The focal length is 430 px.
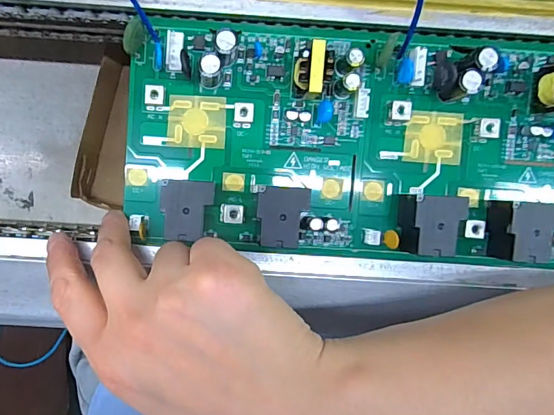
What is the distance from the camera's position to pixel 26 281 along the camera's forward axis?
0.209 m

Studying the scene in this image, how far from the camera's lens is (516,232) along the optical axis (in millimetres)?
244

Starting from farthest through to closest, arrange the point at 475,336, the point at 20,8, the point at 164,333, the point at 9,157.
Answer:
the point at 9,157
the point at 20,8
the point at 475,336
the point at 164,333

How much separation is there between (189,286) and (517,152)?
204 millimetres

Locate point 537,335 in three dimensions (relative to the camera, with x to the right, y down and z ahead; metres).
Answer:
(0.098, 0.050, 0.186)

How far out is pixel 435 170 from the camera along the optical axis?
257 millimetres

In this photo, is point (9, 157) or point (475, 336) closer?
point (475, 336)

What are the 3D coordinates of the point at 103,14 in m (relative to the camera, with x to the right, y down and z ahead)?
(-0.095, -0.105, 0.225)

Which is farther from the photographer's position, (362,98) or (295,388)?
(362,98)

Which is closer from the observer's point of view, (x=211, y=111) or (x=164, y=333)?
(x=164, y=333)

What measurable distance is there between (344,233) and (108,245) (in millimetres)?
130

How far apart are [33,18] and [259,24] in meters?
0.124

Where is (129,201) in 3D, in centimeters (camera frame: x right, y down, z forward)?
(-8.2, -0.3, 22.8)

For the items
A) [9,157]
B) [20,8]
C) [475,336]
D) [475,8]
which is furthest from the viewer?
[9,157]

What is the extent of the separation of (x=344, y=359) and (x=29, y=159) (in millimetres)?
279

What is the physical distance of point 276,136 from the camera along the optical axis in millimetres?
241

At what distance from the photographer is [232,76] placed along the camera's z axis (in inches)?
9.25

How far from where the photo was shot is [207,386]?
153 mm

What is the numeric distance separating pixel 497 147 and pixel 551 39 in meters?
0.065

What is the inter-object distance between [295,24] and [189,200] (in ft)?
0.374

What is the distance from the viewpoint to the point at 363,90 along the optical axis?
243 millimetres

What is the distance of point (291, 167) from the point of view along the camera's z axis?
0.797ft

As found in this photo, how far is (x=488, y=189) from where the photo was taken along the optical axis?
26.3 centimetres
